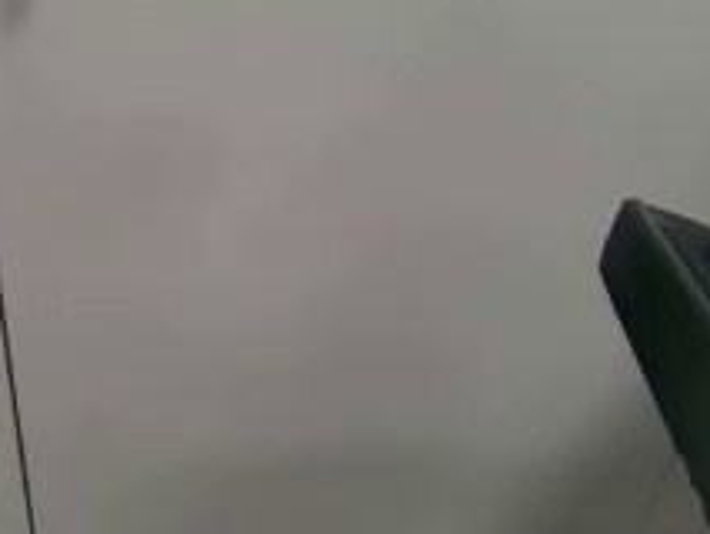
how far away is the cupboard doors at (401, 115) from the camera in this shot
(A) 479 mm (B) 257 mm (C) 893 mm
A
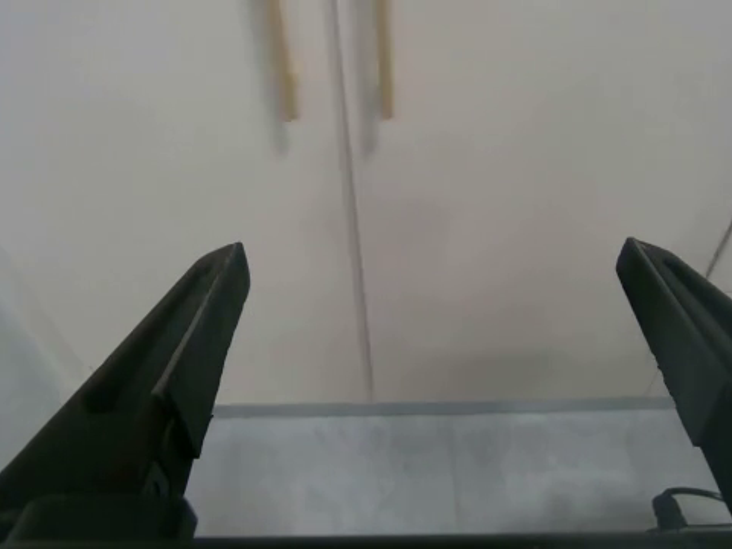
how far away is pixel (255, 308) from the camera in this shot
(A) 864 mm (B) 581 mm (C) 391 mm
B
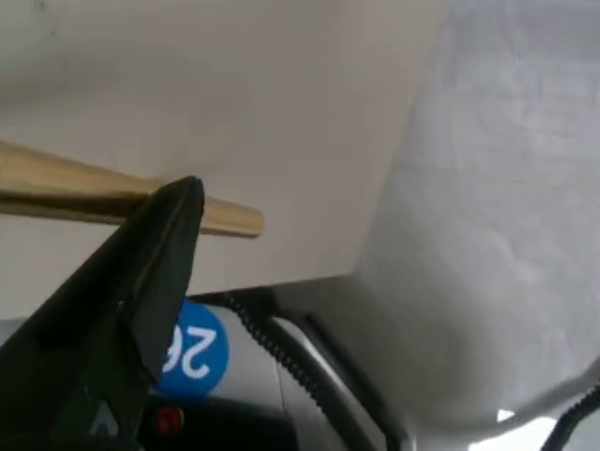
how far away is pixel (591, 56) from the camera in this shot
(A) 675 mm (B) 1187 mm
A
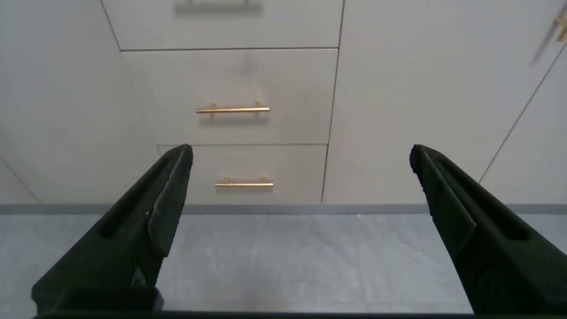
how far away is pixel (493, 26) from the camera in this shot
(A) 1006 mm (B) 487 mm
B
